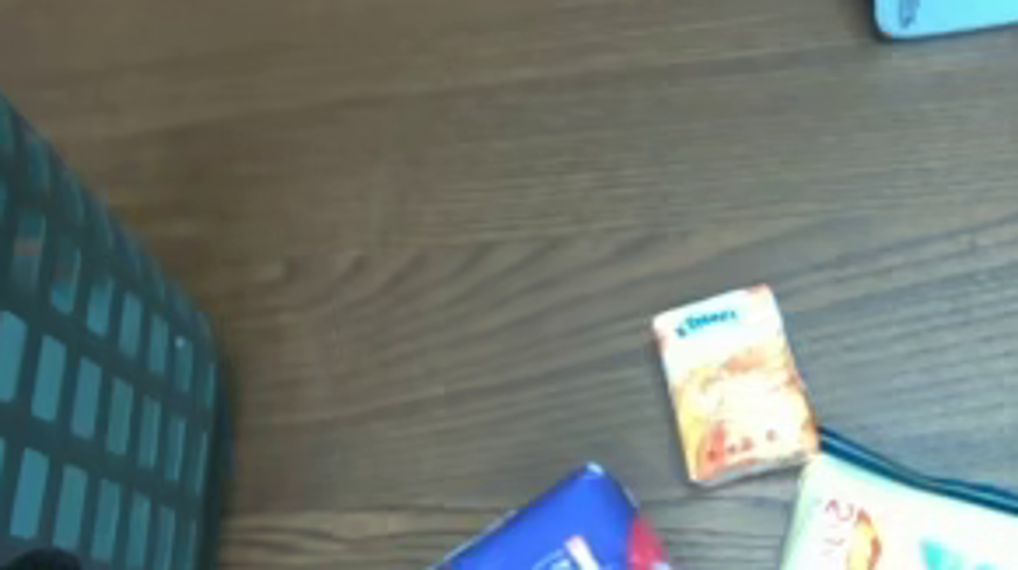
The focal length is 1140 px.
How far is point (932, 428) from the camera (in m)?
0.480
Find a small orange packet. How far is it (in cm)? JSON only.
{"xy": [725, 351], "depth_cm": 47.4}
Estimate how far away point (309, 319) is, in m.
0.539
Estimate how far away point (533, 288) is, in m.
0.531
